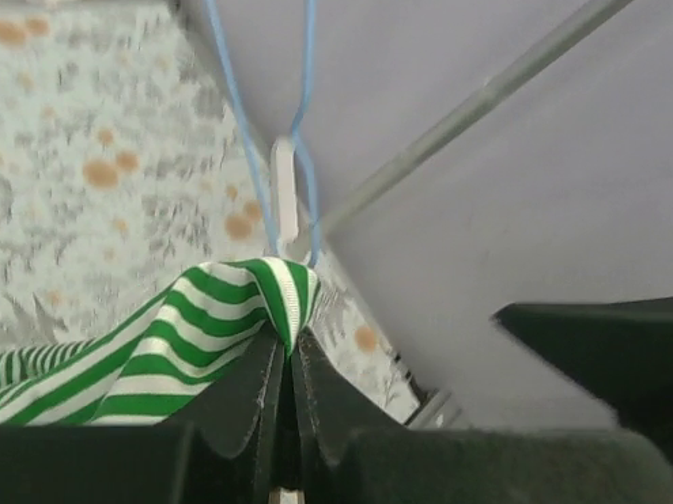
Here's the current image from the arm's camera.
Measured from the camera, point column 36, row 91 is 59 centimeters away.
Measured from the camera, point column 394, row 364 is 78 centimeters away.
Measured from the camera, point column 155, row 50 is 74 centimeters away.
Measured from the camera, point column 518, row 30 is 57 centimeters away.
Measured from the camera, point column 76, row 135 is 60 centimeters away.
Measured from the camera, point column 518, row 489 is 3 centimeters away.
